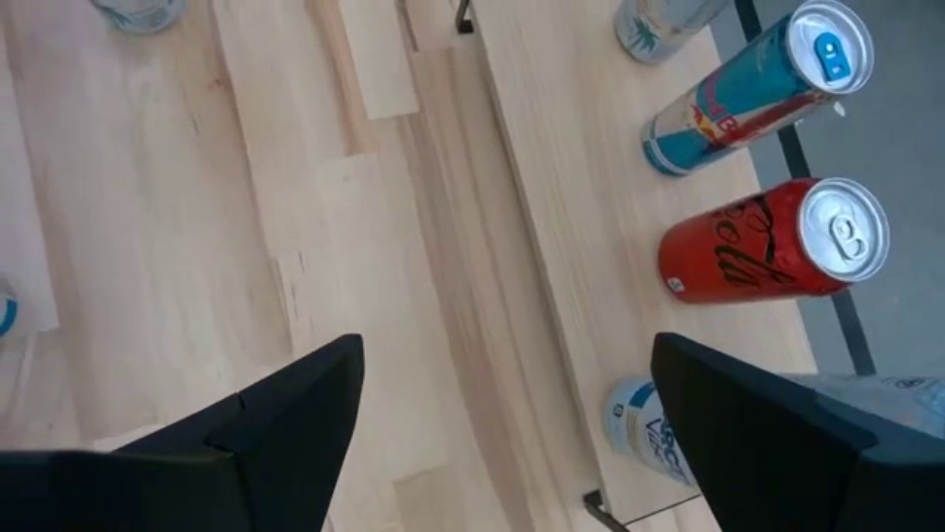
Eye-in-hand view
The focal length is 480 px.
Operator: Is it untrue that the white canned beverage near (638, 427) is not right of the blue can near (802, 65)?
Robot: No
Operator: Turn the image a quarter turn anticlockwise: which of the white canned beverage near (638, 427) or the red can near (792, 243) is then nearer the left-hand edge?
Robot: The red can
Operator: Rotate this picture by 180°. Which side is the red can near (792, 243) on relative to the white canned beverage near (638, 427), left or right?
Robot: Left
